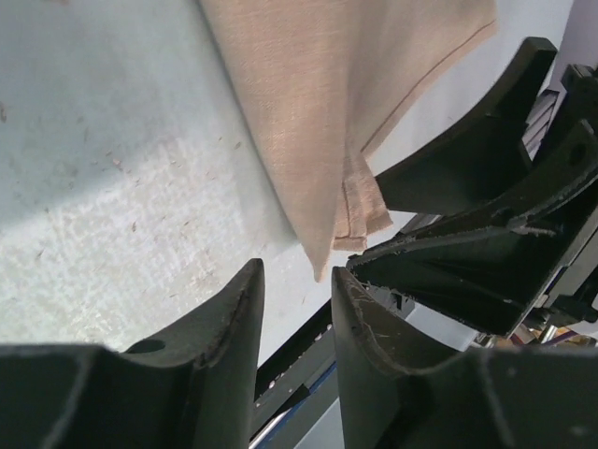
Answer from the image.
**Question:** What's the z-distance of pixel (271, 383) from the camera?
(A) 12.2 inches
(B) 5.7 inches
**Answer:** (A) 12.2 inches

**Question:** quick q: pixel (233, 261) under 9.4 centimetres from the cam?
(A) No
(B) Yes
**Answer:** (A) No

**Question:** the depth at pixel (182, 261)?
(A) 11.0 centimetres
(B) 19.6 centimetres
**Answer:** (B) 19.6 centimetres

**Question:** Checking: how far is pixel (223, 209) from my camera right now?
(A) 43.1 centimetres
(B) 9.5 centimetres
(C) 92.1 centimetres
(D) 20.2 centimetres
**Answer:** (D) 20.2 centimetres

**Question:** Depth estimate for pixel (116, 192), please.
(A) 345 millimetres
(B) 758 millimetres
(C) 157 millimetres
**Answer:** (C) 157 millimetres

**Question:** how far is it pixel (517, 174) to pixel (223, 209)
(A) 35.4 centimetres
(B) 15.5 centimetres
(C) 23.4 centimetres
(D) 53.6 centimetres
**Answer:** (B) 15.5 centimetres

